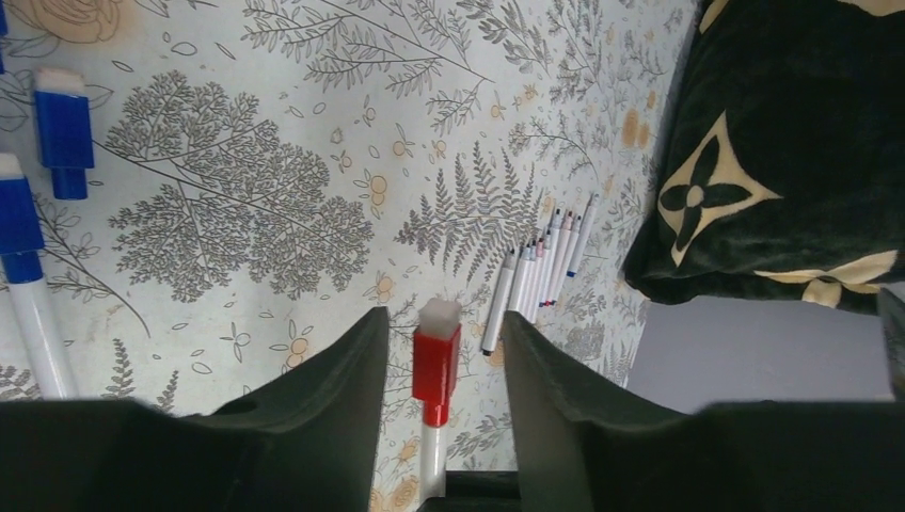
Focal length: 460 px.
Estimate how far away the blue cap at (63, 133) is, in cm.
14.3
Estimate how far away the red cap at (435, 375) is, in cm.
15.0
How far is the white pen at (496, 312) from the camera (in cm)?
37.0
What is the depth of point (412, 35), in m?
0.246
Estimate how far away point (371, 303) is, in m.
0.271
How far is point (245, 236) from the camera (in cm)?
20.5
